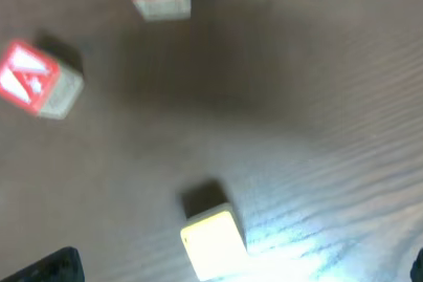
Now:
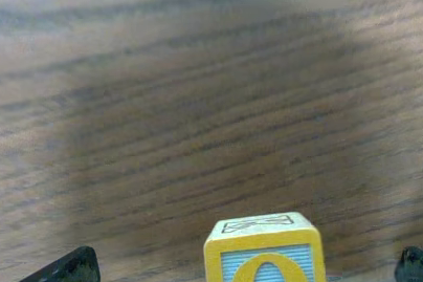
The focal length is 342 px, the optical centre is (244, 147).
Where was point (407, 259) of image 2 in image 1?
on the gripper
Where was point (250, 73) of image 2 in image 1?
out of view
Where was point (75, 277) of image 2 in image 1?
on the gripper
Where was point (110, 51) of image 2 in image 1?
out of view
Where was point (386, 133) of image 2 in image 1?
out of view
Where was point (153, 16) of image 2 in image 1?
out of view
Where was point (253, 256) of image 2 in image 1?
out of view
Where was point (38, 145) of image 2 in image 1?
out of view
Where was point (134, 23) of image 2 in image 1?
out of view
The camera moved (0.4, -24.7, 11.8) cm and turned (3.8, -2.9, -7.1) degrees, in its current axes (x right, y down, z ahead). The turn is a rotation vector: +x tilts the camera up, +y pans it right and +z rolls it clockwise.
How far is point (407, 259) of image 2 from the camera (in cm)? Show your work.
Match in image 1: it moves with the camera, so can't triangulate
Depth by eye ≈ 9.0 cm
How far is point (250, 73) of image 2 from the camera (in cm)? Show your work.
Match in image 1: out of view, so can't triangulate
Depth by eye ≈ 11.9 cm
